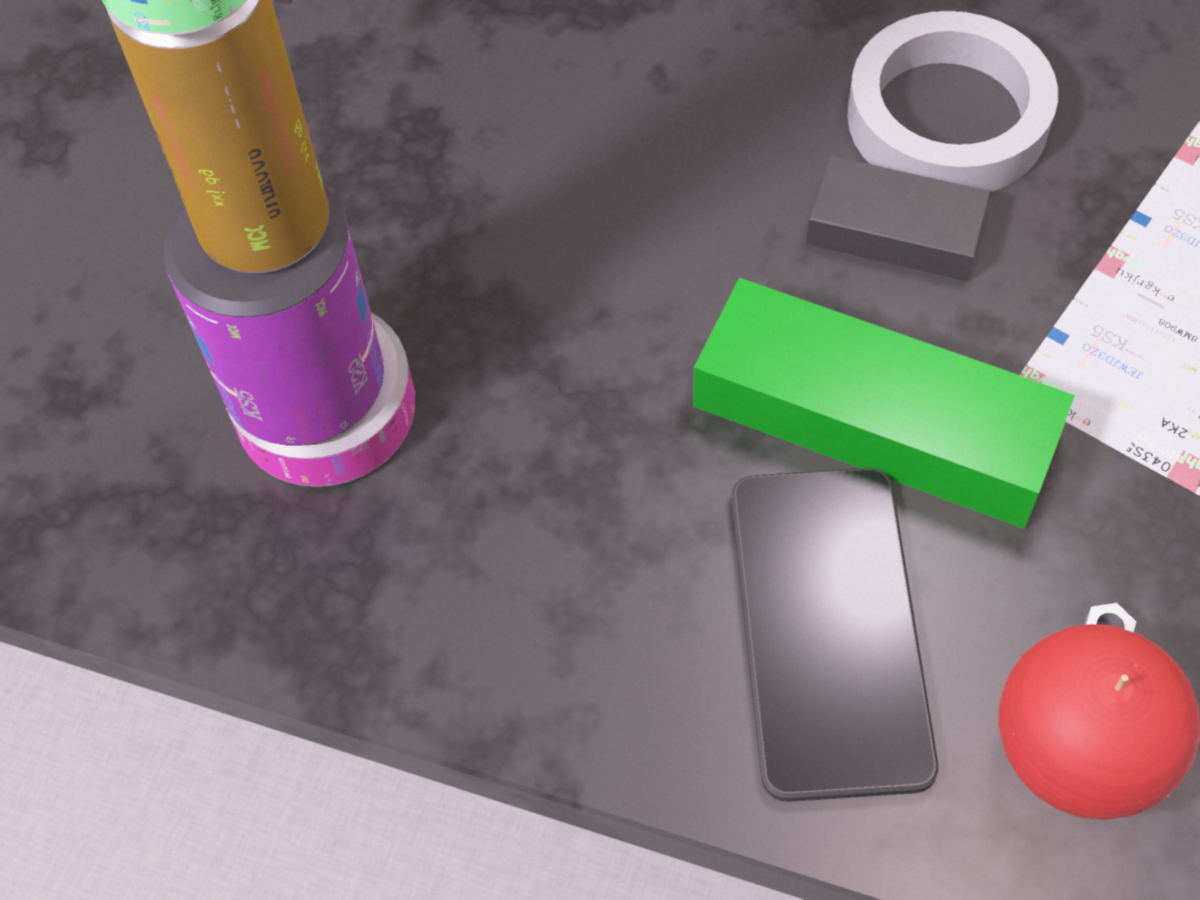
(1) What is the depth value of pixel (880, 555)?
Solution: About 0.745m
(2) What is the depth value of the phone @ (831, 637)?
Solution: About 0.726m
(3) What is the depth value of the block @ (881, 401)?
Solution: About 0.754m
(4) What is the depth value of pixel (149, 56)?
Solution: About 0.556m
